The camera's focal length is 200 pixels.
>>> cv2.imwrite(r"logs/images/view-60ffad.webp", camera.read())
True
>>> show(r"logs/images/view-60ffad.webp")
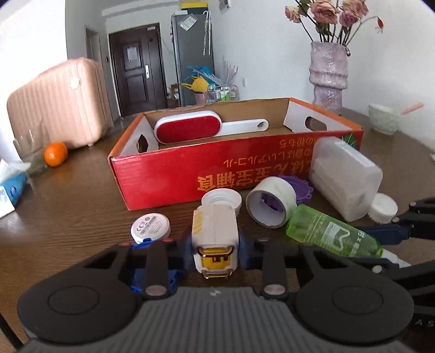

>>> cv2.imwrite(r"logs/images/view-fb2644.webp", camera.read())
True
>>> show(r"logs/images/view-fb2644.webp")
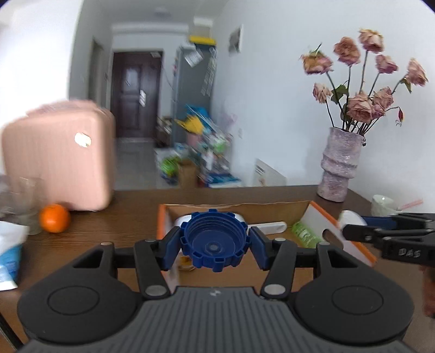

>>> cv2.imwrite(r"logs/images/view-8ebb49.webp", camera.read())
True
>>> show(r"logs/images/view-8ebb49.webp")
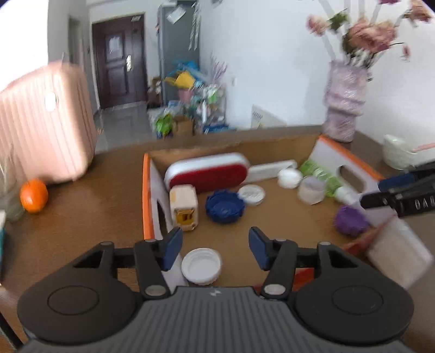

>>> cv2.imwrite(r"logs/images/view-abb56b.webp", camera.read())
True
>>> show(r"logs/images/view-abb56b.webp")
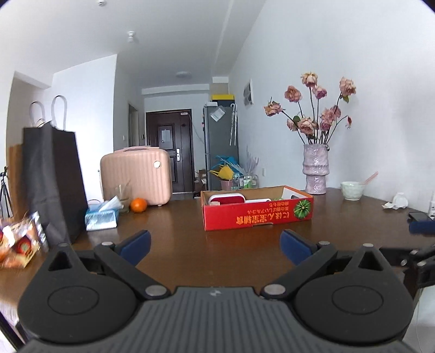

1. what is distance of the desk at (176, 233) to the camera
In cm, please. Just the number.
51.6
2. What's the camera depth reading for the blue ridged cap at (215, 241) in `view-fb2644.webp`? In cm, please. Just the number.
14.2
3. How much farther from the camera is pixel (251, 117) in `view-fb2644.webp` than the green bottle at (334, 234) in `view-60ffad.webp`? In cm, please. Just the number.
153.7
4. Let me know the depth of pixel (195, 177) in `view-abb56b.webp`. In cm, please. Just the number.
514.5
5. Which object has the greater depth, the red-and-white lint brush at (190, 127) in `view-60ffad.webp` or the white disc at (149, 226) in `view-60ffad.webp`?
red-and-white lint brush
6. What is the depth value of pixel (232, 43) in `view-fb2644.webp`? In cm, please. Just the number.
191.5
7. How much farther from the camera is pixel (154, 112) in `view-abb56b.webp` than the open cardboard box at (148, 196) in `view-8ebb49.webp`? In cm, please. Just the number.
462.4
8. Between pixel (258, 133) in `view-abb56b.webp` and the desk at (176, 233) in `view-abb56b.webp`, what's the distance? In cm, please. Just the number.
207.3
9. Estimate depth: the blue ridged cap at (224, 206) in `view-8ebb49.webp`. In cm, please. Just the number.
26.6
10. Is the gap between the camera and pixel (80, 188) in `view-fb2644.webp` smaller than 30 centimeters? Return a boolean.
False
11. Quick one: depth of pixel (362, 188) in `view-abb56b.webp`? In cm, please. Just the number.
67.4
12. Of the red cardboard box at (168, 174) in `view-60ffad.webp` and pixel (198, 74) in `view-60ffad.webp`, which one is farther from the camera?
pixel (198, 74) in `view-60ffad.webp`
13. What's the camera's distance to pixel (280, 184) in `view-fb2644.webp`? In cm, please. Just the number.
126.9
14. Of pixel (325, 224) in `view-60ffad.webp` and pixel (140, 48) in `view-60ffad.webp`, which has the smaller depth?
pixel (325, 224) in `view-60ffad.webp`
